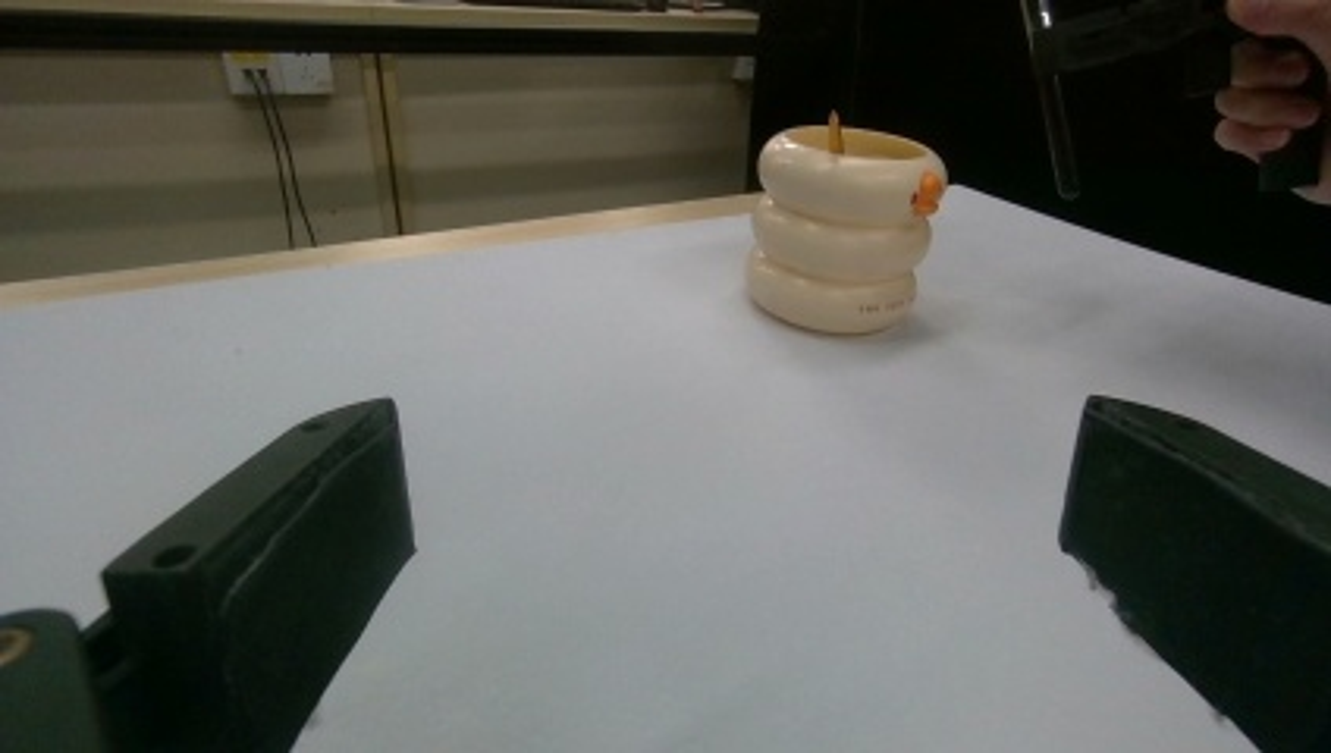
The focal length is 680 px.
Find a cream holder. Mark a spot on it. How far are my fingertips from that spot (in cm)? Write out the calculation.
Where the fingertips would meet: pixel (724, 422), depth ~ 11.4 cm
Cream holder: pixel (842, 236), depth ~ 35.7 cm
Forward = object depth - fingertip depth = 35.7 - 11.4 = 24.3 cm
Right of the fingertips ~ 8.3 cm
Down from the fingertips ~ -8.1 cm
Distance = sqrt(forward**2 + right**2 + down**2) = sqrt(24.3**2 + 8.3**2 + (-8.1)**2) = 26.9 cm
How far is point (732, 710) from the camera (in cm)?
18.9
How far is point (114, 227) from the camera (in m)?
1.214
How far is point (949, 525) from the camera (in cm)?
26.0
